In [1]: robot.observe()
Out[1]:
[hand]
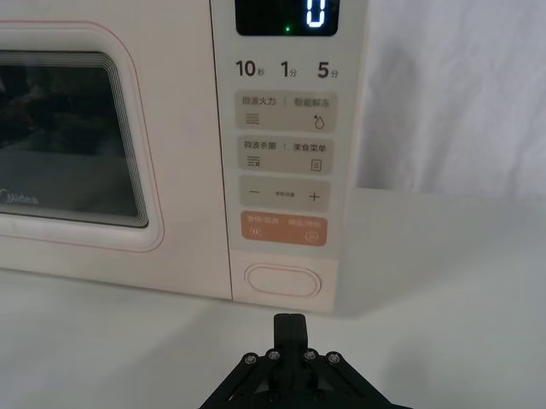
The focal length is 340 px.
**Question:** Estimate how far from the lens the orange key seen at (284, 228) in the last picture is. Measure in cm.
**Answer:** around 23 centimetres

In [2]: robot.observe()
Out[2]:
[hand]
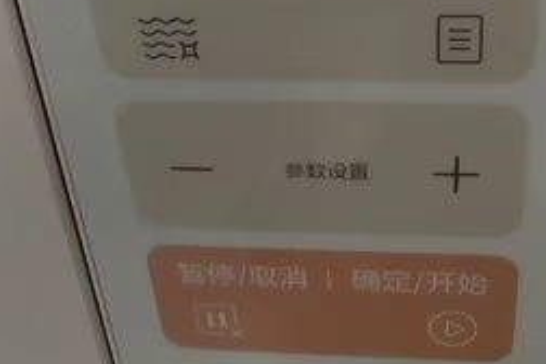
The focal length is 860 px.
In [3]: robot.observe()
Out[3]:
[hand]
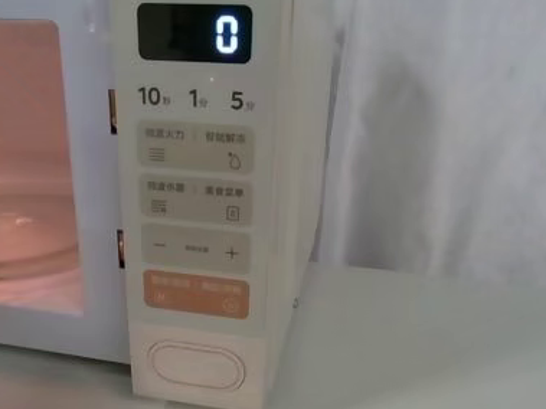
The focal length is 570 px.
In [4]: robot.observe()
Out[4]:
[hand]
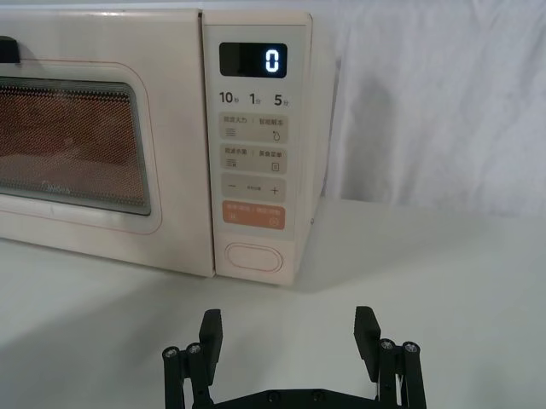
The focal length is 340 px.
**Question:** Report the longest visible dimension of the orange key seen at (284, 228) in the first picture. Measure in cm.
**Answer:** around 6 centimetres

